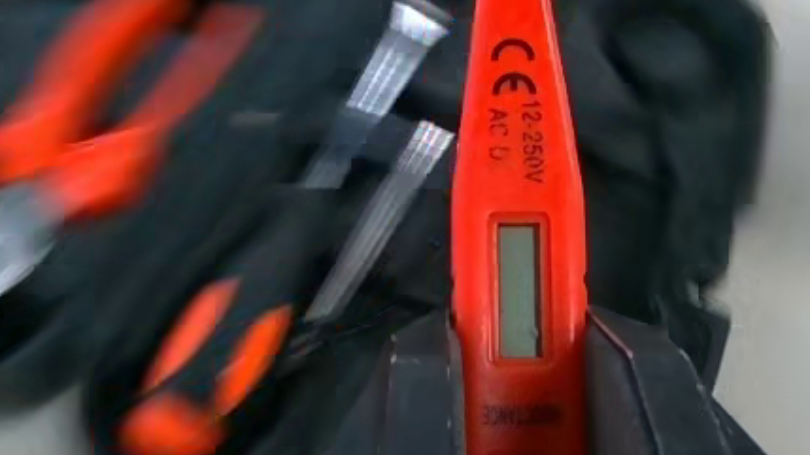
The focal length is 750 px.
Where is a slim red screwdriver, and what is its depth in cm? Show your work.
Location: (518, 259)
Edges: (451, 254), (584, 250)
Size in the image = sqrt((584 - 451)**2 + (254 - 250)**2) = 133 px
True size ~ 1.7 cm
Depth = focal length * true size / size in the image = 750 * 1.7 / 133 = 9.6 cm
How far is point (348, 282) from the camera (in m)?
0.191
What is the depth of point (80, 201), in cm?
18.5
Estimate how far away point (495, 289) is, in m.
0.093
